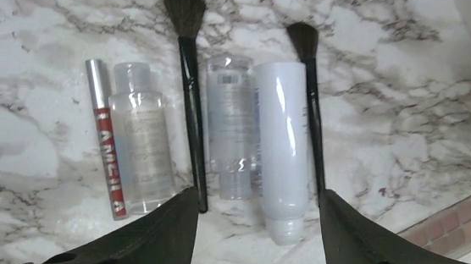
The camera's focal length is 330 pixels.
If a crop box centered on the handle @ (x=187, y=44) were slid until it was centered on the palette, would it slide right or left? right
If this photo were flipped horizontally, which side of the handle would the palette appear on, right or left? left
Scanning upward from the bottom edge of the image, which of the handle or the palette do you hit first? the palette
